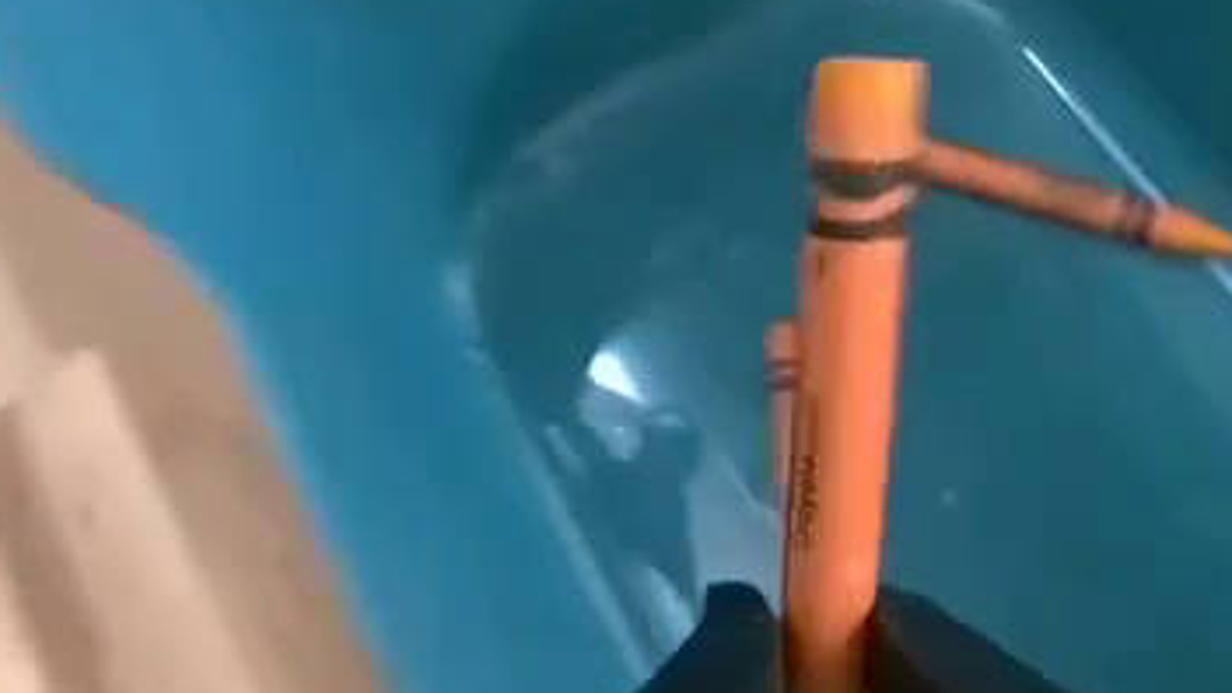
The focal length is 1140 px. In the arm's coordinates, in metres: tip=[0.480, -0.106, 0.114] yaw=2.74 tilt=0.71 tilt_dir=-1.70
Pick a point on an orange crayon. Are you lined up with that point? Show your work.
Orange crayon: pixel (827, 442)
Spot straight below the gripper: (835, 635)
Offset right in the image ~ 0.003 m
Offset up in the image ~ 0.012 m
Image right, in the arm's axes = (cos(yaw), sin(yaw)) = (cos(2.74), sin(2.74)) = (-0.920, 0.391)
Image up, in the arm's axes = (-sin(yaw), cos(yaw)) = (-0.391, -0.920)
Move = offset right * image right + offset up * image up = 0.003 * (-0.920, 0.391) + 0.012 * (-0.391, -0.920) = (-0.007, -0.010) m
Target = tip + move = (0.480, -0.106) + (-0.007, -0.010) = (0.473, -0.116) m
Length of the move = sqrt((-0.007)**2 + (-0.010)**2) = 0.012 m
Lined up (within 0.02 m)? 0.012 < 0.02, so yes
